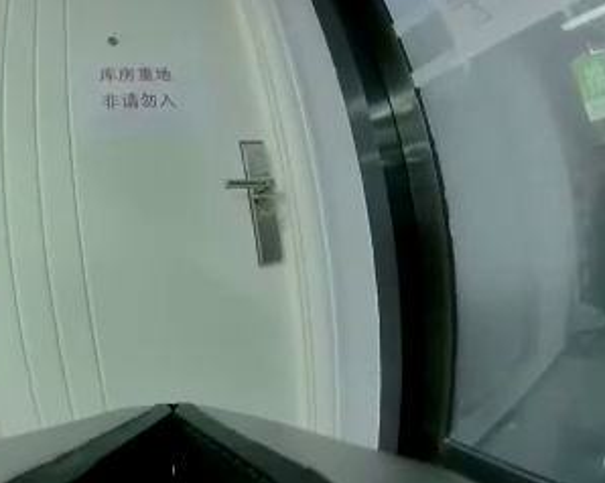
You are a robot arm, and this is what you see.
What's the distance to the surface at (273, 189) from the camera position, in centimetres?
The camera is 83.5 cm from the surface at (273, 189).
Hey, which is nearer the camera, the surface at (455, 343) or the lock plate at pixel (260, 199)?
The lock plate at pixel (260, 199) is nearer.
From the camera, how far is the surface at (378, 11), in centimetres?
Estimated at 97.2 cm.
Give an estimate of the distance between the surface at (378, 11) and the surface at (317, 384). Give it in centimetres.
Estimated: 119.2 cm.
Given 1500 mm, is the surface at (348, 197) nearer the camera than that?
Yes.
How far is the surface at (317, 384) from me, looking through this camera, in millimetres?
The depth is 848 mm.
